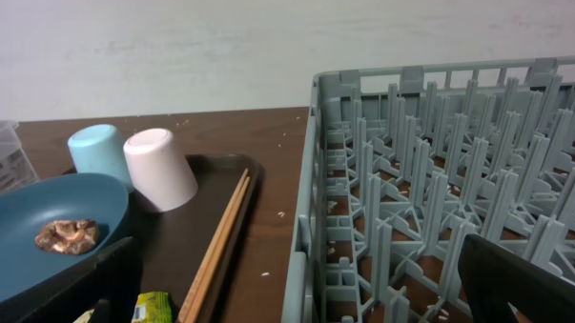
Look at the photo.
If the hand keeps moving straight where it points, how far until the fingertips are level with the brown serving tray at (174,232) (cm)? Spell it out.
Twenty centimetres.
What's the camera's distance to the light-blue bowl at (72,195) (cm)? Spell it out.
Thirty-seven centimetres.
Does the brown serving tray sit on the left-hand side of the gripper in this picture? Reply YES or NO.
YES.
